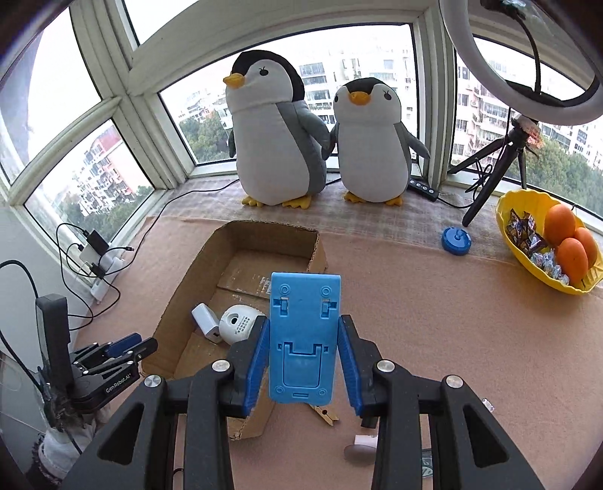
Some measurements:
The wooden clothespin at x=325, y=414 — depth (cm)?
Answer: 21.1 cm
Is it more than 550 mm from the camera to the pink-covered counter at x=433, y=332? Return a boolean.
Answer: False
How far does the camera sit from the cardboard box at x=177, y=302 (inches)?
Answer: 11.2 in
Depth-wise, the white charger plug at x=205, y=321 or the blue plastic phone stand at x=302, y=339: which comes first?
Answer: The blue plastic phone stand
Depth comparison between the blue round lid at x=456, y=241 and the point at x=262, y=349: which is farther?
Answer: The blue round lid at x=456, y=241
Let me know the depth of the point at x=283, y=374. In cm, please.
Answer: 11.3 cm
